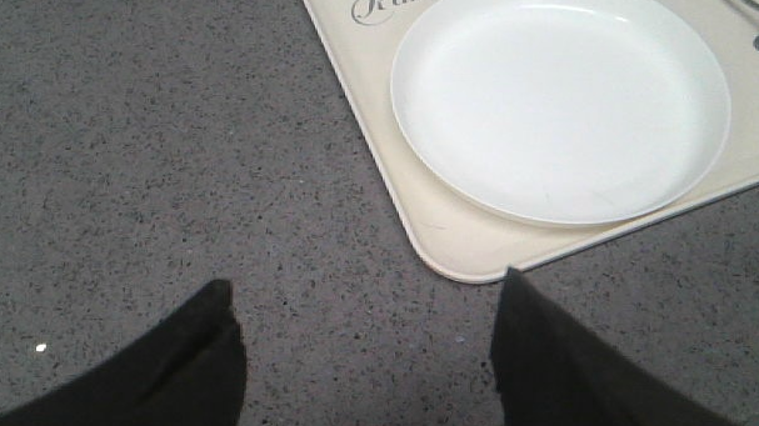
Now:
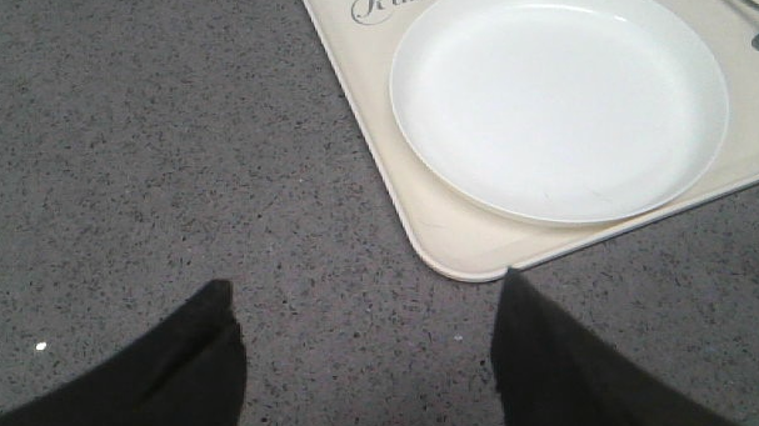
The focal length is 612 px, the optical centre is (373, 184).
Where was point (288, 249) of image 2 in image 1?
[288, 250]
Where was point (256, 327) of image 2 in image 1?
[257, 329]
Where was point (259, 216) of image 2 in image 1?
[259, 217]
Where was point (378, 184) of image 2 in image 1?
[378, 185]
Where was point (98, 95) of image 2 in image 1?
[98, 96]
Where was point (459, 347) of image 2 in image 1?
[460, 349]
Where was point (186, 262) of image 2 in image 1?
[187, 264]
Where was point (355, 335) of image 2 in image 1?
[356, 336]
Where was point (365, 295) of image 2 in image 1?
[366, 296]
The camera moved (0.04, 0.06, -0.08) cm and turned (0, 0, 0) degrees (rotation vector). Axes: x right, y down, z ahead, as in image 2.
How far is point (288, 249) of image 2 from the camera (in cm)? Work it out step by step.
Same point in image 1: (288, 250)
Lens distortion: small
Without the rotation = (288, 250) rotated by (0, 0, 0) degrees = (288, 250)
Parallax in y = 250 − 249 = 1 px, too small to triangulate
Depth by eye ≈ 32.0 cm
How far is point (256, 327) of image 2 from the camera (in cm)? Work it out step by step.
Same point in image 1: (257, 329)
Lens distortion: small
Without the rotation = (257, 329) rotated by (0, 0, 0) degrees = (257, 329)
Parallax in y = 329 − 327 = 2 px, too small to triangulate
Depth by eye ≈ 29.8 cm
